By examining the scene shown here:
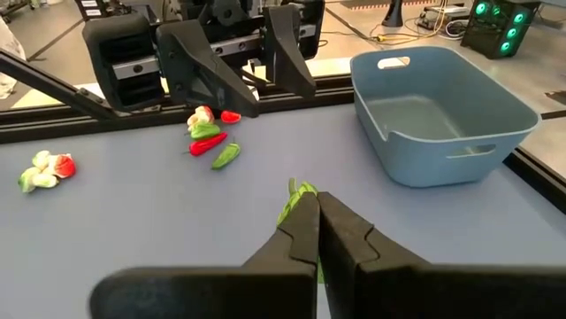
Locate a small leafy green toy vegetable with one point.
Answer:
[297,195]

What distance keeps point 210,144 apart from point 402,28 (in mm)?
3441

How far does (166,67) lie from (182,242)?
169 millimetres

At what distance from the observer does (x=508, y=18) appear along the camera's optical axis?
2362mm

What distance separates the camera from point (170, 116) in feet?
1.452

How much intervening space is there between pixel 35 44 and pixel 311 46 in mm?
4146

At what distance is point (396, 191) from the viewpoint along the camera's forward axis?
32.6 cm

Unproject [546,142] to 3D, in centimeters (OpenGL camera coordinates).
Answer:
(150.9, 10.3, -163.0)

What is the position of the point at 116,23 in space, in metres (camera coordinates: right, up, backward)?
(-0.104, 0.085, -0.177)

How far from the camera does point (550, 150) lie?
1576mm

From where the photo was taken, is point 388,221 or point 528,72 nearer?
point 388,221

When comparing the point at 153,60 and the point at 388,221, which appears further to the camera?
the point at 388,221

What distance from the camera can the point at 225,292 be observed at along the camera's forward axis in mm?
34

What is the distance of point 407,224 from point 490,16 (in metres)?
3.114

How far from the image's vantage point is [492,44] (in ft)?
8.337

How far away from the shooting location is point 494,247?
26.6 centimetres

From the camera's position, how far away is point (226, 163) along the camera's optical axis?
0.374 meters
